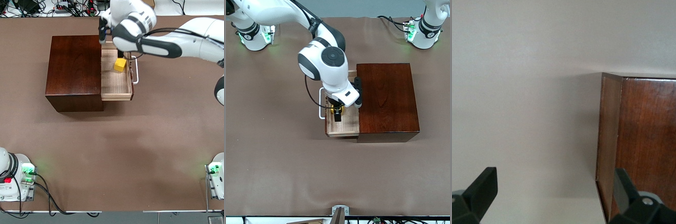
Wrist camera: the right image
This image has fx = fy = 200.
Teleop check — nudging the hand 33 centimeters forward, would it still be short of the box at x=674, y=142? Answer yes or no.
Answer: no
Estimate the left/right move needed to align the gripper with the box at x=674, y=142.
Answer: 0.218 meters right
